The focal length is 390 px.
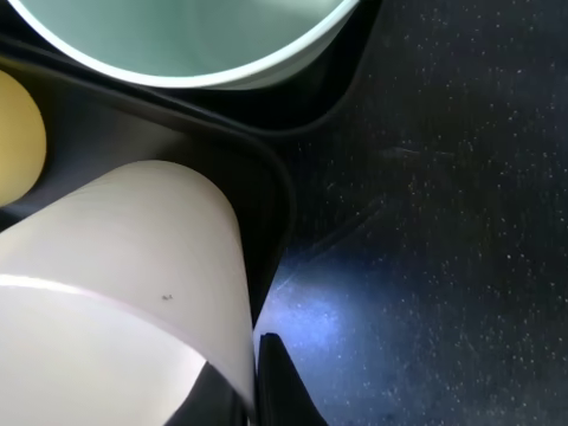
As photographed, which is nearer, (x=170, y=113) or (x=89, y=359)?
(x=89, y=359)

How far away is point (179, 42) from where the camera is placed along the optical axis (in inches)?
5.25

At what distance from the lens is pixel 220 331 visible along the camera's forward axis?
0.069 meters

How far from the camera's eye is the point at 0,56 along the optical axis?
140 mm

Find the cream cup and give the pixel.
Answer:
(98, 309)

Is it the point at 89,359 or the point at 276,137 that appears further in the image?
the point at 276,137

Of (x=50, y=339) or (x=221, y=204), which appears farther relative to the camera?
(x=221, y=204)

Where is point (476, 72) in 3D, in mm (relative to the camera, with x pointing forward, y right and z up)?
(138, 65, 48)

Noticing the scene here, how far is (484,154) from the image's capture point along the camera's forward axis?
14.3cm

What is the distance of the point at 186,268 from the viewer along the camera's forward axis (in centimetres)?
7.6

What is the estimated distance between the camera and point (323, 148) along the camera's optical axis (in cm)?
14.4

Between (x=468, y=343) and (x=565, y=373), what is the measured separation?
37 mm

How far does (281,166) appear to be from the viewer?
0.475ft

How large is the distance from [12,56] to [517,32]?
181mm

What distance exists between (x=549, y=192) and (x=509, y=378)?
0.074 metres

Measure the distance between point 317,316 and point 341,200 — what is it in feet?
0.158

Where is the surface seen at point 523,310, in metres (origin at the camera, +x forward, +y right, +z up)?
(0.154, 0.090, -0.037)

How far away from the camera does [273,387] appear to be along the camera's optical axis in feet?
0.235
